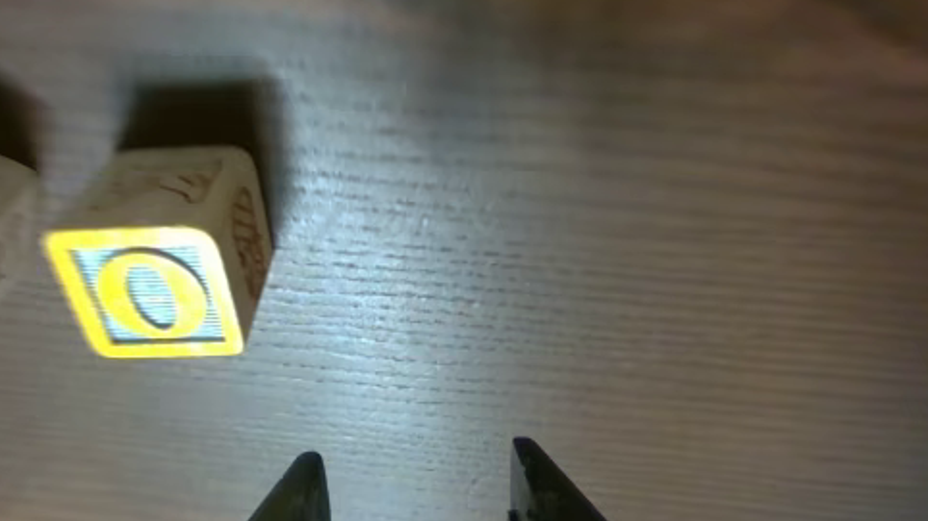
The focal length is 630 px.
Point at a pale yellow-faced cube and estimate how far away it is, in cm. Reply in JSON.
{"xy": [160, 250], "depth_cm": 10.5}
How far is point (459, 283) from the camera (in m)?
0.145
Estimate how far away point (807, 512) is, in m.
0.195
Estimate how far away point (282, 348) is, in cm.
15.9
